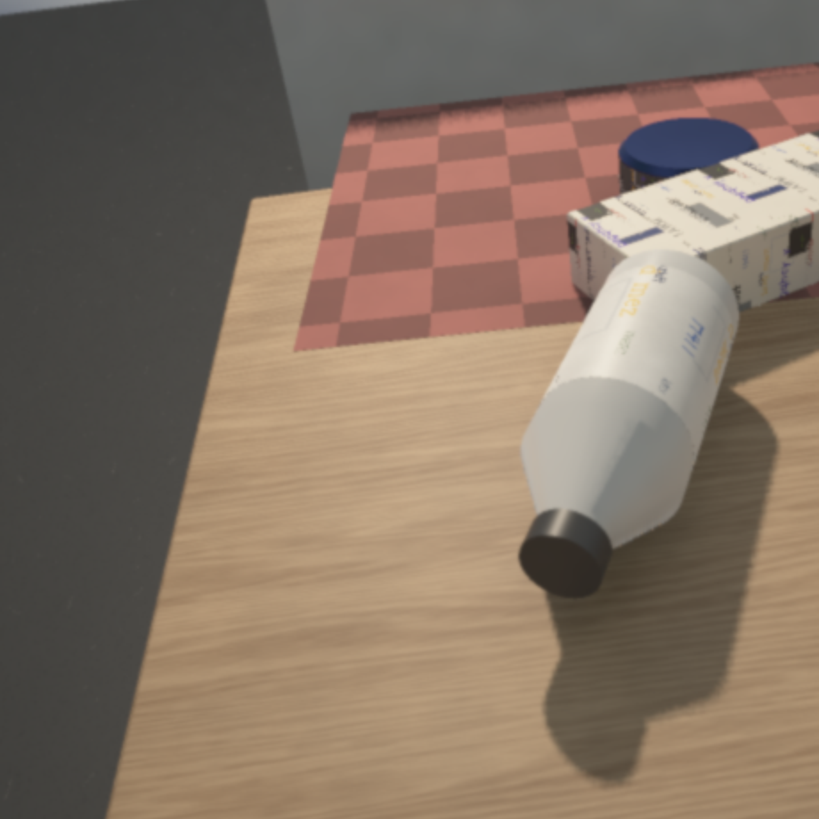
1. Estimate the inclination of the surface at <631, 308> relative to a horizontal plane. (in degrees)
8 deg.
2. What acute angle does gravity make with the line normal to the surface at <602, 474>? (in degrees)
37 deg.
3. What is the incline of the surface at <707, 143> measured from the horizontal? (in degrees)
0 deg.
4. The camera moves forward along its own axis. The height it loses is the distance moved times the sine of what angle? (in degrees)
37 deg.
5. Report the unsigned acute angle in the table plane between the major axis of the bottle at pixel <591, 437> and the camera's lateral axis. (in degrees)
65 deg.
